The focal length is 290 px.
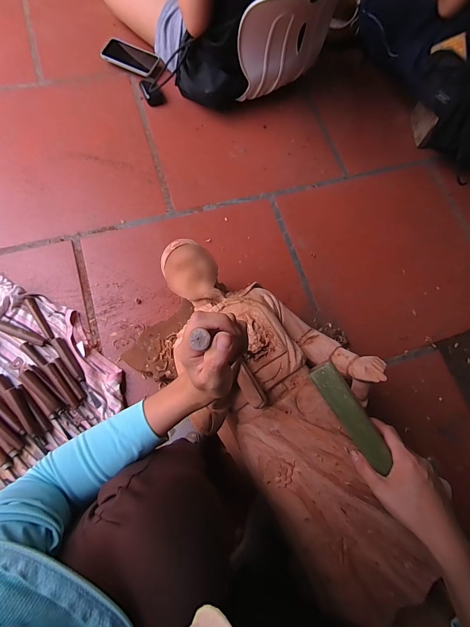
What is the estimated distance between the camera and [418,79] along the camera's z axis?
803 mm

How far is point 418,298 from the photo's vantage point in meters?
0.766

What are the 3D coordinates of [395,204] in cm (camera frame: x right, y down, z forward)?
(46.9, -31.8, 84.9)

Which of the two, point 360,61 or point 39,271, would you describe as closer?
point 39,271

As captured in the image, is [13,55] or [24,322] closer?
[24,322]

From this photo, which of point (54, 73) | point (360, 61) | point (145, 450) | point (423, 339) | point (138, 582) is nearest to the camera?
point (138, 582)

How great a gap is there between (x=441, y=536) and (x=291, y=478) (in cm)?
16.1

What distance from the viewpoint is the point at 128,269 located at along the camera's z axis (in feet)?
2.321

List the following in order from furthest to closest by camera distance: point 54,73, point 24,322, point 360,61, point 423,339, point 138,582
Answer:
point 360,61 → point 54,73 → point 423,339 → point 24,322 → point 138,582

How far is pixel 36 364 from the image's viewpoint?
62.0cm

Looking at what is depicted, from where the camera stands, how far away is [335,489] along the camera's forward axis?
1.236 feet

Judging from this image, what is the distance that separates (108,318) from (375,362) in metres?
0.559

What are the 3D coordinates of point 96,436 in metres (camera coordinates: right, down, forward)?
(-0.149, 0.132, 0.313)

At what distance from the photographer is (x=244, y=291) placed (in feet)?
1.644

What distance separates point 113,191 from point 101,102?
1.093 feet

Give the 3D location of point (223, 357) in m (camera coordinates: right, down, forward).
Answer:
(-0.009, 0.035, 0.236)

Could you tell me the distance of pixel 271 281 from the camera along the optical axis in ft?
2.430

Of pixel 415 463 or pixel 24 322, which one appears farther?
pixel 24 322

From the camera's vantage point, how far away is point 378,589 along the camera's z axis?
14.36 inches

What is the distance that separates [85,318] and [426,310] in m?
0.837

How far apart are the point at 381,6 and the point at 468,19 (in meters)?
0.447

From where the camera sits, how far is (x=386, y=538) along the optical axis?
372 millimetres

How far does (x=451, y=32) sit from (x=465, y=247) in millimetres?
536
